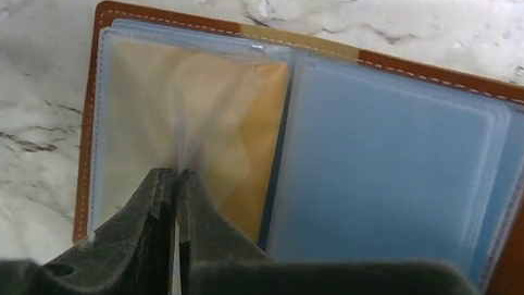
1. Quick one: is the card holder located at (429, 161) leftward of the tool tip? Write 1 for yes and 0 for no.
0
